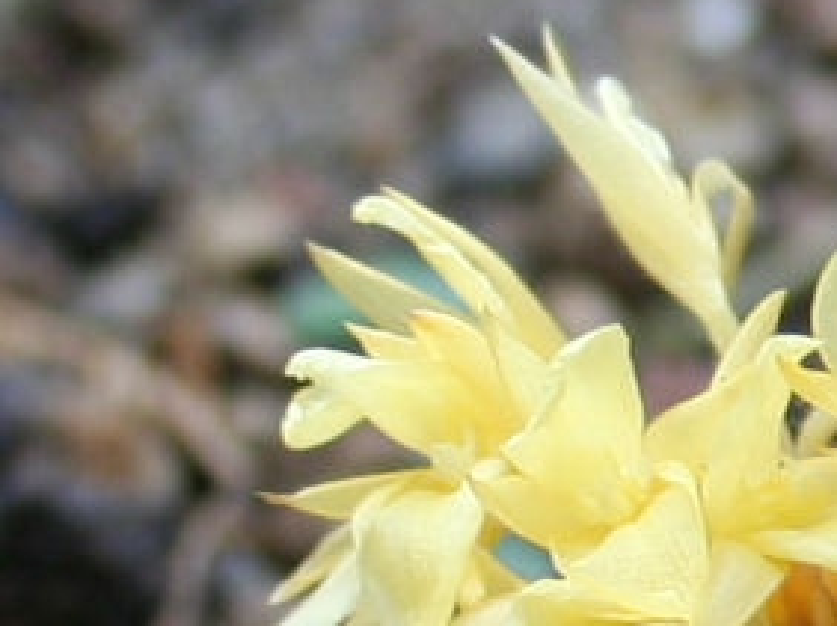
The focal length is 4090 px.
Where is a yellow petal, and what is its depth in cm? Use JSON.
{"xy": [636, 188], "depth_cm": 23.1}
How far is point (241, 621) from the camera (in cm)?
34.6
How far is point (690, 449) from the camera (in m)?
0.214
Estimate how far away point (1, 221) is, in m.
0.391
